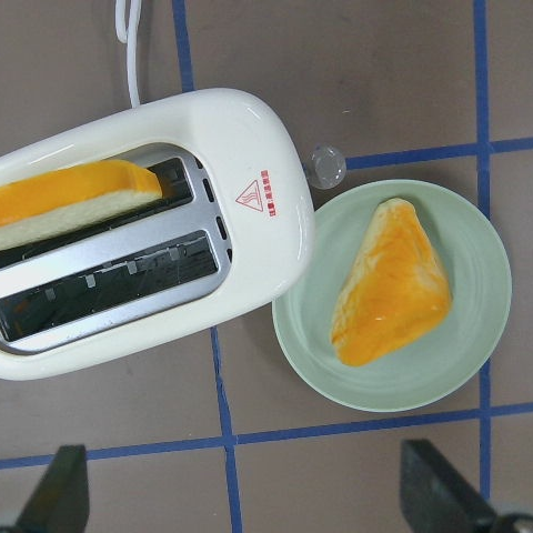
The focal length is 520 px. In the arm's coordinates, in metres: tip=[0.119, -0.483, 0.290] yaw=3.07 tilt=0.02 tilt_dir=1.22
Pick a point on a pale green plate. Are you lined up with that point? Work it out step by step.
Pale green plate: at (418, 374)
Going straight down, the gripper lands at: (218, 289)
Offset right in the image ~ 0.174 m
Offset up in the image ~ -0.079 m
Image right, in the arm's axes = (cos(yaw), sin(yaw)) = (cos(3.07), sin(3.07)) = (-0.997, 0.072)
Image up, in the arm's axes = (-sin(yaw), cos(yaw)) = (-0.072, -0.997)
Move = offset right * image right + offset up * image up = 0.174 * (-0.997, 0.072) + (-0.079) * (-0.072, -0.997) = (-0.168, 0.091) m
Goal = tip + move = (0.119, -0.483) + (-0.168, 0.091) = (-0.049, -0.392) m
Length of the move = sqrt((-0.168)**2 + 0.091**2) = 0.191 m
Lined up (within 0.02 m)? 0.191 >= 0.02, so no
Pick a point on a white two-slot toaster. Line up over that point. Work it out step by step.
White two-slot toaster: at (100, 293)
Going straight down, the gripper lands at: (218, 289)
Offset right in the image ~ -0.073 m
Offset up in the image ~ 0.025 m
Image right, in the arm's axes = (cos(yaw), sin(yaw)) = (cos(3.07), sin(3.07)) = (-0.997, 0.072)
Image up, in the arm's axes = (-sin(yaw), cos(yaw)) = (-0.072, -0.997)
Move = offset right * image right + offset up * image up = -0.073 * (-0.997, 0.072) + 0.025 * (-0.072, -0.997) = (0.071, -0.030) m
Goal = tip + move = (0.119, -0.483) + (0.071, -0.030) = (0.190, -0.513) m
Length of the move = sqrt(0.071**2 + (-0.030)**2) = 0.077 m
Lined up before the move (within 0.02 m)? 0.077 >= 0.02, so no
